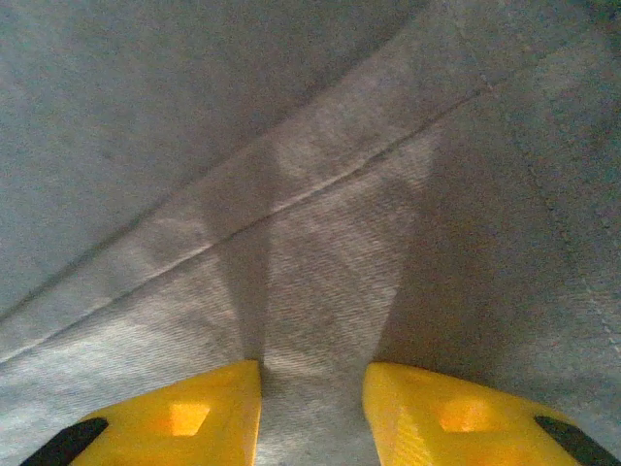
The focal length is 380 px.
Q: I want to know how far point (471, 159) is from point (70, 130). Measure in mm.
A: 82 millimeters
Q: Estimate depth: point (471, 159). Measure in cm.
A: 6.8 centimeters
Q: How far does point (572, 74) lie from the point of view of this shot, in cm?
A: 6.0 centimeters
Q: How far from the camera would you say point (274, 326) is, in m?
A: 0.088 meters
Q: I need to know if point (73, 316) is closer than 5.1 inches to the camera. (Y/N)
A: Y
